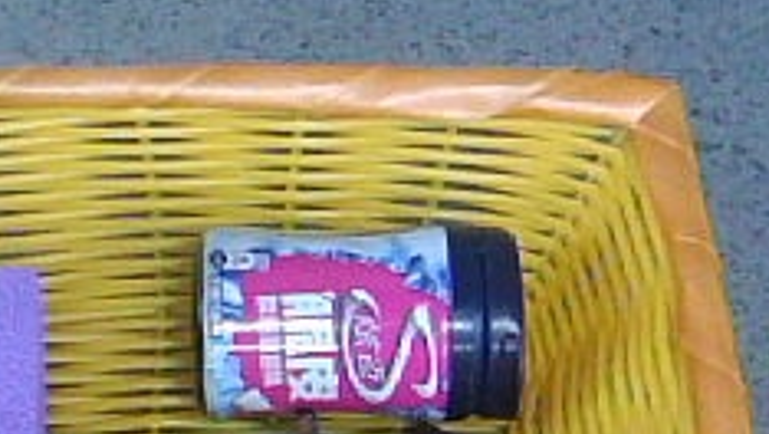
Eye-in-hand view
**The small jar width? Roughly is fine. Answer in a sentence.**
The width across the small jar works out to 43 millimetres.

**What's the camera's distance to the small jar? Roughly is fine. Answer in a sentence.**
The estimated depth of the small jar from the camera is 387 millimetres.

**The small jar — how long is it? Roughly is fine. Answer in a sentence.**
The longest measurement of the small jar is around 77 millimetres.

